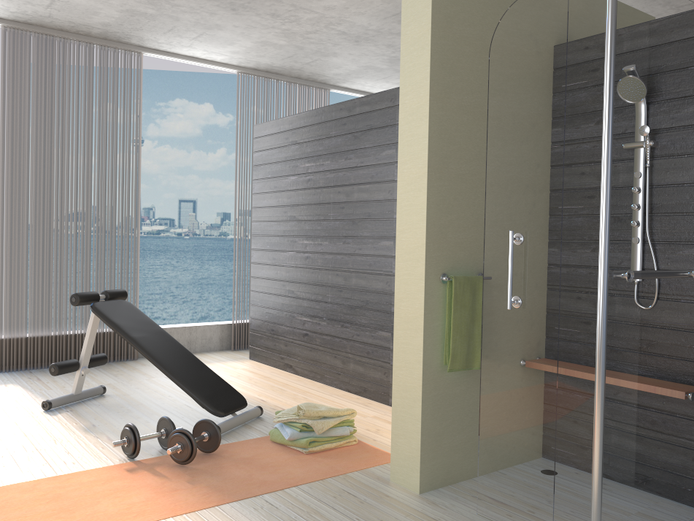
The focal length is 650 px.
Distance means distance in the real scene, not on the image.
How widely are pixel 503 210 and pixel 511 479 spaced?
1.04m

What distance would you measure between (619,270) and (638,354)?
0.34 metres

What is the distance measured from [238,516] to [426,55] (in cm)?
209

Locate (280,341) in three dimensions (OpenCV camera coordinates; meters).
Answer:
(-0.56, 0.69, 5.53)

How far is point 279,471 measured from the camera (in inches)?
122

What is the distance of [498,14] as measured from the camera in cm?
306

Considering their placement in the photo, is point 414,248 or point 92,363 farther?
point 92,363

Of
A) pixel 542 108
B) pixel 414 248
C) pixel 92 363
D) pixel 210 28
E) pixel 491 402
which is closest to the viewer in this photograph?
pixel 542 108

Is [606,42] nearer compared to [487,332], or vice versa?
[606,42]

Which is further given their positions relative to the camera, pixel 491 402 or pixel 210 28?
pixel 210 28

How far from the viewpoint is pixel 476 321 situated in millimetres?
2951

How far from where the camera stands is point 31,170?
5.24 metres

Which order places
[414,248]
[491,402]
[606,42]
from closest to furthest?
[606,42]
[491,402]
[414,248]

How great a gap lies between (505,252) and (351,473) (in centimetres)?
134

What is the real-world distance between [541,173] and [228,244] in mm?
33087

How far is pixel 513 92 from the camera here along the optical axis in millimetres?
2477

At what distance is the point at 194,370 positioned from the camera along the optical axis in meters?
3.97

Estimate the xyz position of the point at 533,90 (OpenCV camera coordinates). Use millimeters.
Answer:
(698, -633, 2400)

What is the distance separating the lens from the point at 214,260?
34628 millimetres

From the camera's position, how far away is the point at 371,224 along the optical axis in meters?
4.54

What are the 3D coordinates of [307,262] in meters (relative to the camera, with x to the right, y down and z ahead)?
(-0.31, 0.02, 5.19)

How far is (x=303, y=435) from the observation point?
3.40 meters

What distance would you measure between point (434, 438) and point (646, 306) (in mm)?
1100
